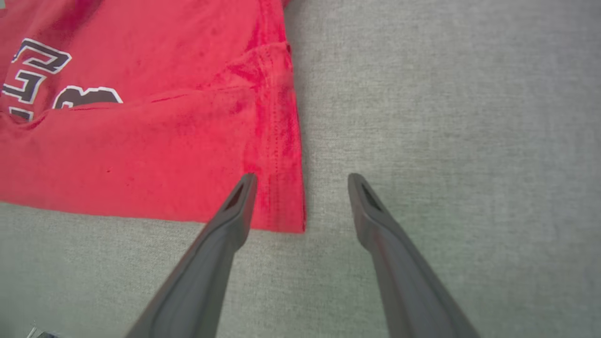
Could you estimate how far the spot at (483, 124) is from the camera? Tell me briefly.
Answer: The scene depth at the spot at (483, 124) is 0.123 m.
Compare the depth of the spot at (186, 120) and the spot at (465, 110); which is closer to the camera? Use a full sentence.
Answer: Looking at the spot at (186, 120) and the spot at (465, 110), the camera sits closer to the spot at (465, 110).
Give the depth of the spot at (453, 167) relative to the camera. Use a full sentence.
Answer: The distance between the lens and the spot at (453, 167) is 0.122 m.
What's the spatial distance between the spot at (453, 167) and the spot at (186, 120)? Use a full sentence.
Answer: The spot at (186, 120) lies at a distance from the spot at (453, 167) of about 0.163 m.
Depth-wise, which is further back, the spot at (543, 215) or the spot at (187, 155)? Use a full sentence.
Answer: Between the spot at (543, 215) and the spot at (187, 155), the more distant from the lens is the spot at (187, 155).
Compute the depth of the spot at (312, 175) in camera coordinates. Use a full sentence.
Answer: Judging by eye, the spot at (312, 175) is 0.135 m from the camera.
Now find how far the spot at (187, 155) is from the spot at (312, 175). Use a full sentence.
Answer: The vector from the spot at (312, 175) to the spot at (187, 155) has a length of 0.085 m.
